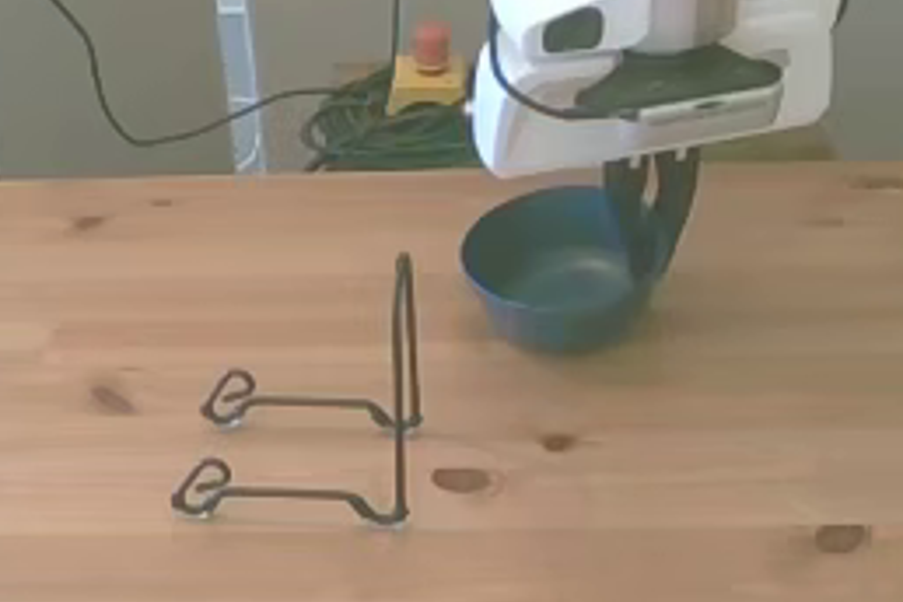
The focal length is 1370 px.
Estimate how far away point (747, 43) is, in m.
0.72
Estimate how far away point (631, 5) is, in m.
0.67
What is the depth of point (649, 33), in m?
0.68
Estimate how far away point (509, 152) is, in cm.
73.4
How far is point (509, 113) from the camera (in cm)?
71.4
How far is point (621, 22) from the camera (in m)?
0.68
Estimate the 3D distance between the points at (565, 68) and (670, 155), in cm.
10.3
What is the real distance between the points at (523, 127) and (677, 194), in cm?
11.4
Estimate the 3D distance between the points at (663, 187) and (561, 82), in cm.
10.3
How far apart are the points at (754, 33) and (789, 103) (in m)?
0.05
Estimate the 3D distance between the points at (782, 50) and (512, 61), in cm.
15.0
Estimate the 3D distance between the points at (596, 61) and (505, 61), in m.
0.05
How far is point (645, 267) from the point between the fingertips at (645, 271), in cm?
1.7
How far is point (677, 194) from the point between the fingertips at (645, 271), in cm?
6.4
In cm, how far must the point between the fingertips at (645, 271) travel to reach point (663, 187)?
6.9
